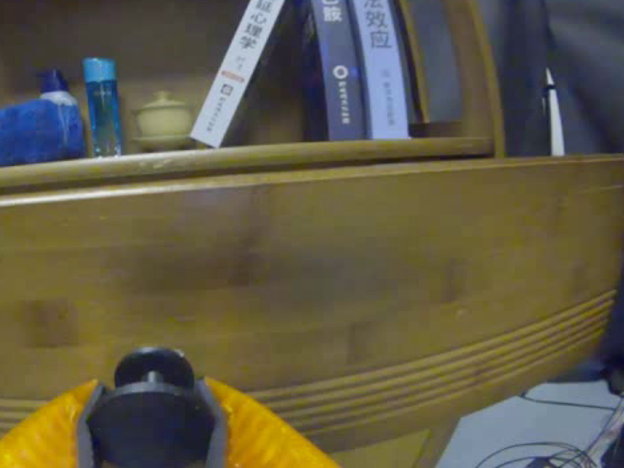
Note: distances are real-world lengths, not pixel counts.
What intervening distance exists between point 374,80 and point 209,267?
296 mm

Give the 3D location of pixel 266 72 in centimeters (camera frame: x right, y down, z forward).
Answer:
(-5.0, -25.9, 57.7)

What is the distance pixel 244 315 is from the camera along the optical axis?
151 millimetres

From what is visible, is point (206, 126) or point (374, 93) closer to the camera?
point (374, 93)

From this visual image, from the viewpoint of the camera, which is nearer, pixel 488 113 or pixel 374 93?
pixel 488 113

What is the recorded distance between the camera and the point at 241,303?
0.149 meters

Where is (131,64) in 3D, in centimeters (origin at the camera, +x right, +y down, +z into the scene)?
(-23.5, -27.5, 52.6)

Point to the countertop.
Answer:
[156, 172]

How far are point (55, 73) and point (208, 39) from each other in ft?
0.742

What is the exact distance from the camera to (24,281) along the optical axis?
123 millimetres

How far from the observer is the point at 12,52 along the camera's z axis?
1.498 feet

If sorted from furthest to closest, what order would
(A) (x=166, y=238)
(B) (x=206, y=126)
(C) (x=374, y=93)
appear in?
(B) (x=206, y=126) → (C) (x=374, y=93) → (A) (x=166, y=238)

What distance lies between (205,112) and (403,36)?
0.229 metres

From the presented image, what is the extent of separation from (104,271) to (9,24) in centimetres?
59.1

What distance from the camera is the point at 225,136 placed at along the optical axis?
446mm

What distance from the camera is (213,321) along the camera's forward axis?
0.484 feet

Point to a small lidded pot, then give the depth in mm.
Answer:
(164, 117), 463 mm

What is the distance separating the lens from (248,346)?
0.507 feet

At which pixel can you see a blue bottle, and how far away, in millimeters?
(103,105), 458 millimeters

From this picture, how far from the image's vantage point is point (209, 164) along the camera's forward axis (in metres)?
0.262
